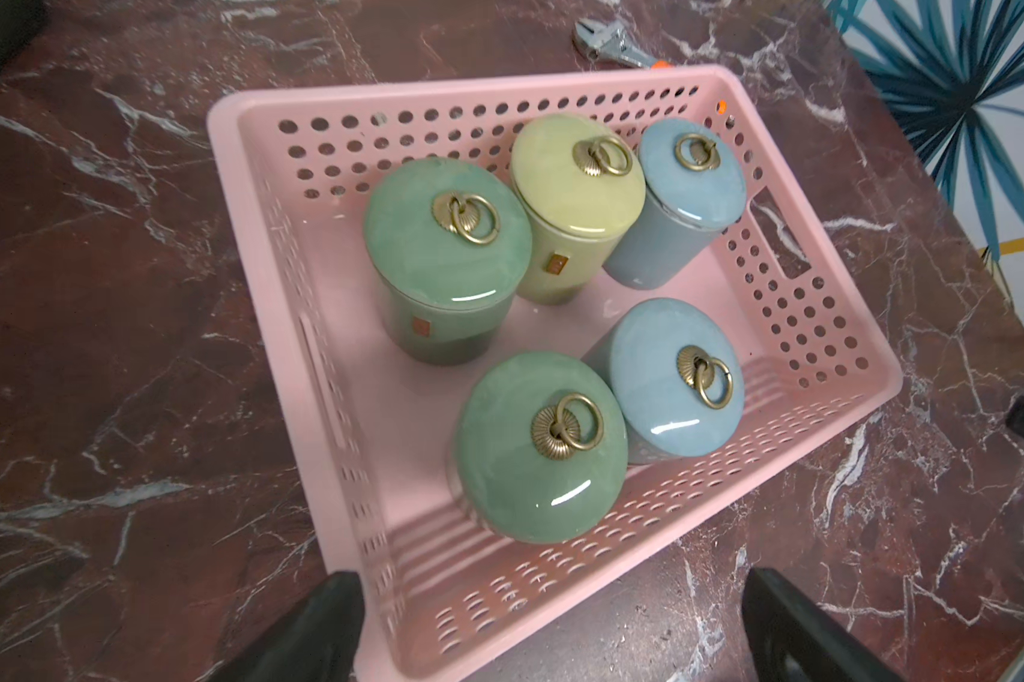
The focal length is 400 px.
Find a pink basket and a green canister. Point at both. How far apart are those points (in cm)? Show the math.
Pink basket: pixel (310, 161), depth ≈ 22.6 cm
Green canister: pixel (446, 226), depth ≈ 18.3 cm
Offset across the image ≈ 9.9 cm
Depth offset = 22.6 - 18.3 = 4.3 cm
Distance = √(offset across the image² + depth offset²) = √(9.9² + 4.3²) = 10.8 cm
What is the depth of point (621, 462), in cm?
18.5
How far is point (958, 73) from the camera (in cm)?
52.1
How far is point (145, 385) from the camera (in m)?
0.212
